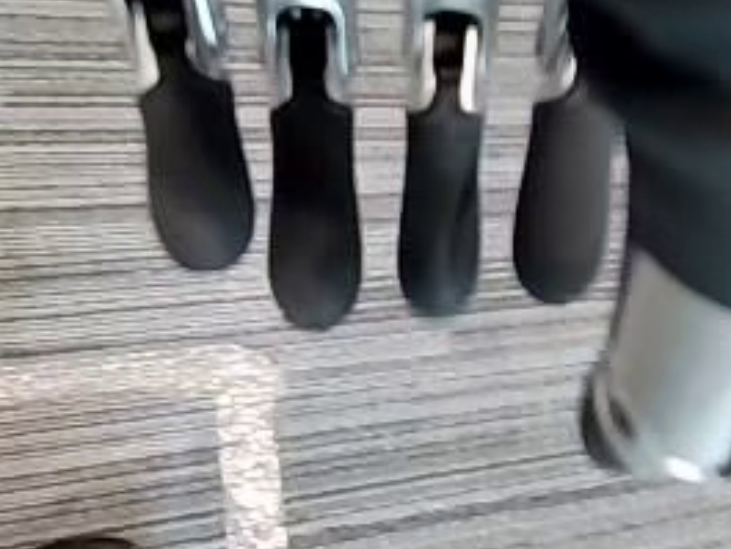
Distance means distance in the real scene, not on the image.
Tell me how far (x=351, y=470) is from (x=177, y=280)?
18.4 cm

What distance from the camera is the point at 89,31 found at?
0.59 m

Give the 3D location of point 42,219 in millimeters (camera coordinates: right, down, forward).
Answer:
(-215, -38, 563)

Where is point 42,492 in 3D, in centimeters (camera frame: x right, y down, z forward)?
(-20.4, 13.7, 54.4)

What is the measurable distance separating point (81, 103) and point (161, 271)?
12.9 centimetres

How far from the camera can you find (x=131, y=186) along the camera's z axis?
583 mm

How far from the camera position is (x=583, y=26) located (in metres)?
0.06

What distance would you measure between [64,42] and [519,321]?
0.40 m

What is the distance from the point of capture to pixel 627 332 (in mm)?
78

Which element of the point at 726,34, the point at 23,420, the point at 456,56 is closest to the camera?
the point at 726,34

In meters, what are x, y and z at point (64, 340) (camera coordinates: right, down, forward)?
(-0.197, 0.043, 0.558)

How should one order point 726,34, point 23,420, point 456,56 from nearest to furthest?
point 726,34
point 456,56
point 23,420

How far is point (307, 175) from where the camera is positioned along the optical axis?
134 mm

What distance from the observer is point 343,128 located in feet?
0.44

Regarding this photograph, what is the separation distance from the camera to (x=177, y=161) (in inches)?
4.72

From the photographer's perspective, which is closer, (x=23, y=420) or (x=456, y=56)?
(x=456, y=56)

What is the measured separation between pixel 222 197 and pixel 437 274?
0.04 meters

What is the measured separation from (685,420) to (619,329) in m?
0.01

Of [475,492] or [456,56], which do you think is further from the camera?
[475,492]

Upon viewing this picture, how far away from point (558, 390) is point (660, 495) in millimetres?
124

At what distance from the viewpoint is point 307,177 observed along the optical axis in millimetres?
134

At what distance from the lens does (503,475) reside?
642mm
